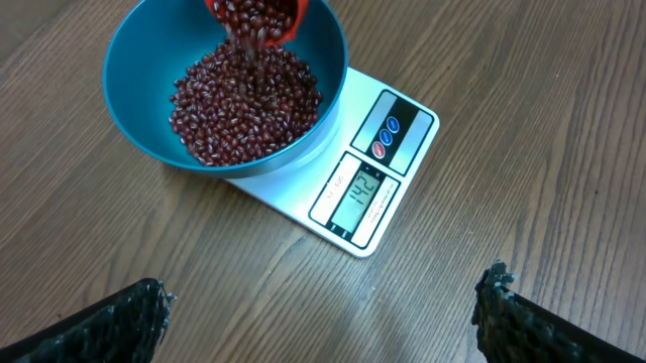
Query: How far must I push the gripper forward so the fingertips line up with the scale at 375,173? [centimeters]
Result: Roughly 18.7cm.
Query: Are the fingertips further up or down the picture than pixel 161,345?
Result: In the picture, the fingertips appear further up.
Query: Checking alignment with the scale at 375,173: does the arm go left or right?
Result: From what I can see, right.
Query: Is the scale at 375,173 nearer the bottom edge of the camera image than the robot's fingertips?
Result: No.
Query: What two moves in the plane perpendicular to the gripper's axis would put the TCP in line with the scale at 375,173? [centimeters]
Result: Shift 4.5cm to the right and 4.6cm down.
